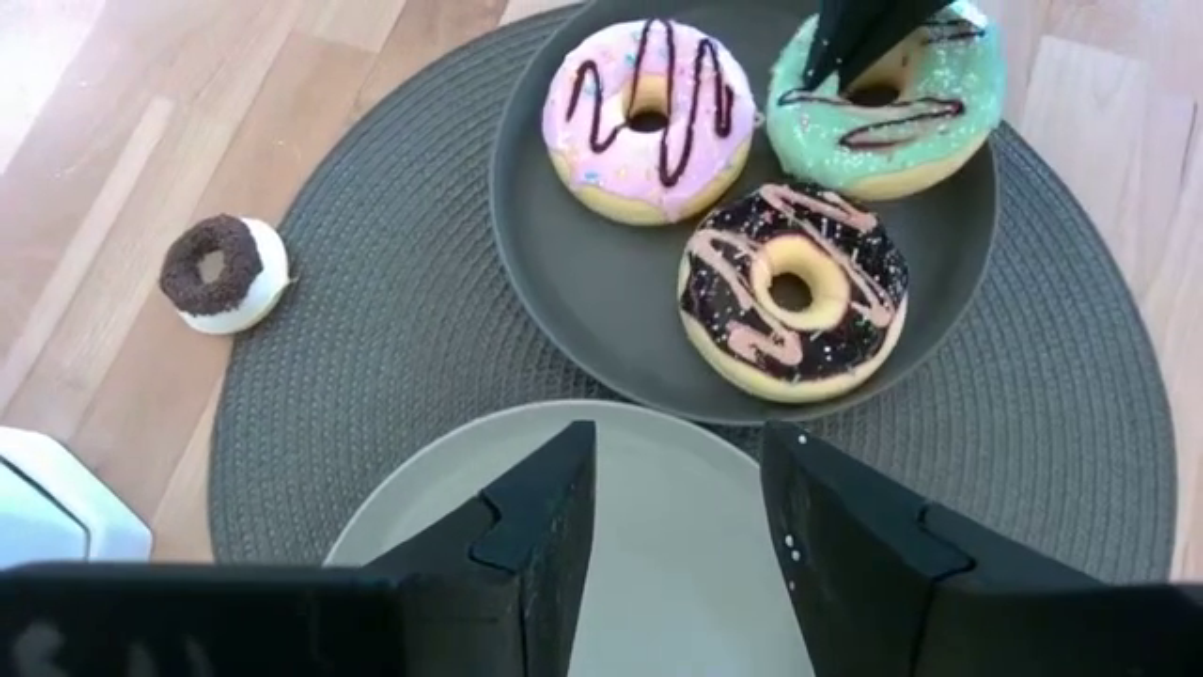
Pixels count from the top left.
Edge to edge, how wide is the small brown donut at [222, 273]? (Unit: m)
0.047 meters
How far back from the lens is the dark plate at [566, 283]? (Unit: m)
0.240 meters
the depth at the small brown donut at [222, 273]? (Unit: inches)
9.1 inches
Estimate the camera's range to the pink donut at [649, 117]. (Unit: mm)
240 millimeters
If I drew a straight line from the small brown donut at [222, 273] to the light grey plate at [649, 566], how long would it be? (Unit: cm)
19.4 centimeters
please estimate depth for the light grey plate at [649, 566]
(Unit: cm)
21.7 centimeters
